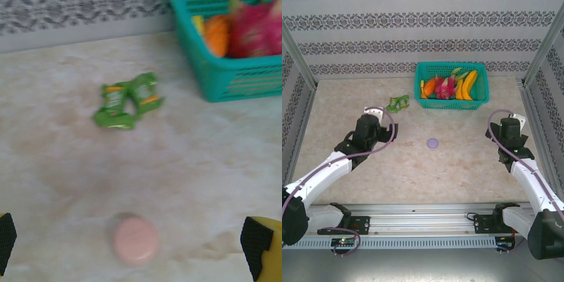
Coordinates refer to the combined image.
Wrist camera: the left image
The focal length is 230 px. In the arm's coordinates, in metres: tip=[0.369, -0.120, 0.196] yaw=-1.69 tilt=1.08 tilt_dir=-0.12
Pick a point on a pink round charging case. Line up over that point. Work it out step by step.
Pink round charging case: at (135, 239)
Where the gripper would land: (127, 277)
Gap right in the picture: about 0.009 m
Gap up in the picture: about 0.033 m
Picture right, in the arm's axes = (cos(yaw), sin(yaw)) = (cos(-1.69), sin(-1.69)) = (-0.119, -0.993)
Picture up, in the arm's axes = (-sin(yaw), cos(yaw)) = (0.993, -0.119)
Move = gap right * picture right + gap up * picture up = 0.009 * (-0.119, -0.993) + 0.033 * (0.993, -0.119) = (0.032, -0.013) m
Goal = tip + move = (0.369, -0.120) + (0.032, -0.013) = (0.401, -0.133) m
Length of the move = sqrt(0.032^2 + (-0.013)^2) = 0.035 m
Lined up to begin with (within 0.02 m)? 0.035 >= 0.02, so no
